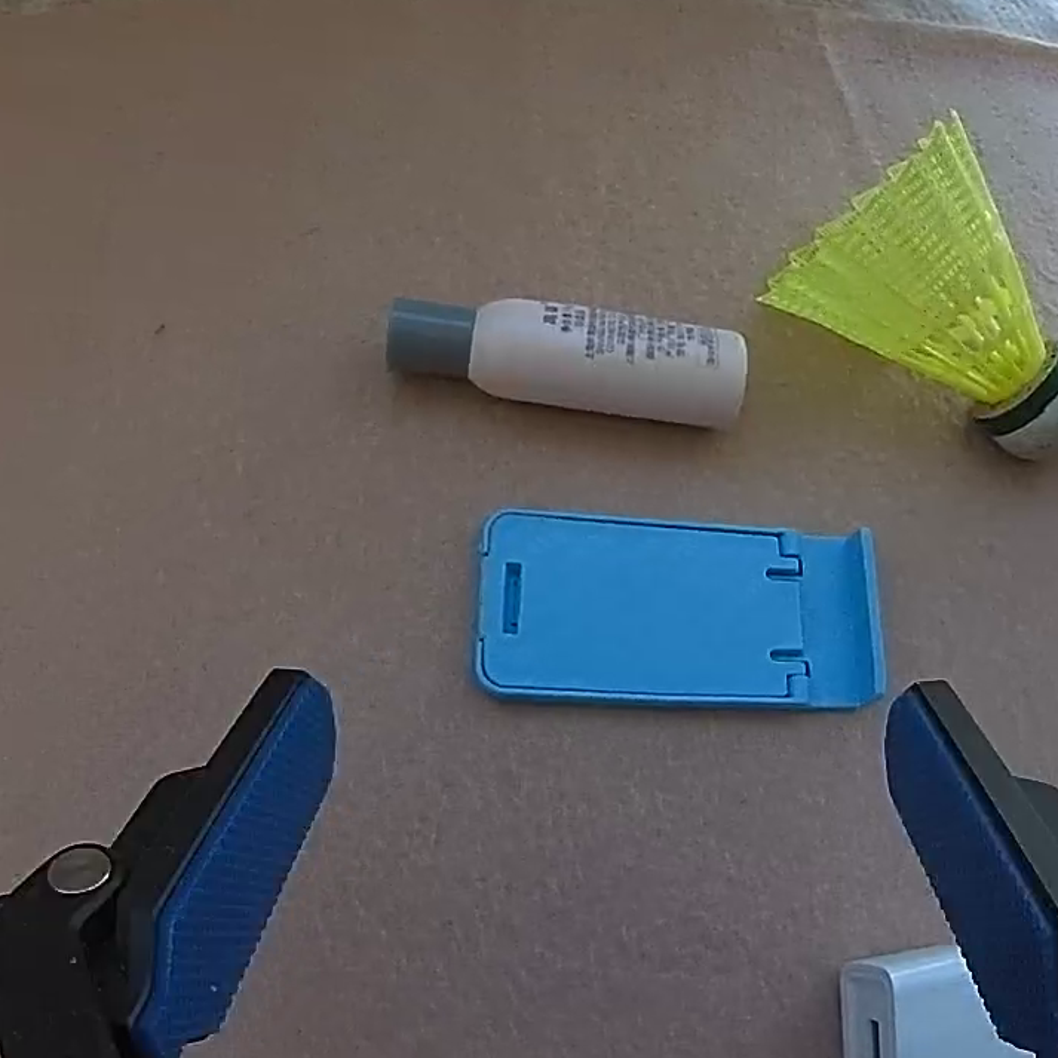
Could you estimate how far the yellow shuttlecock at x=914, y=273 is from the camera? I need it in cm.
17.7 centimeters.
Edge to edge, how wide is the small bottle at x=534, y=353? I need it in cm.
2.0 centimeters.
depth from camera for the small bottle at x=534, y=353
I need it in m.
0.175 meters.
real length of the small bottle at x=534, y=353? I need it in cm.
7.1 centimeters.
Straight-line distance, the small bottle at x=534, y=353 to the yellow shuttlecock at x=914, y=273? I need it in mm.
78 millimeters.
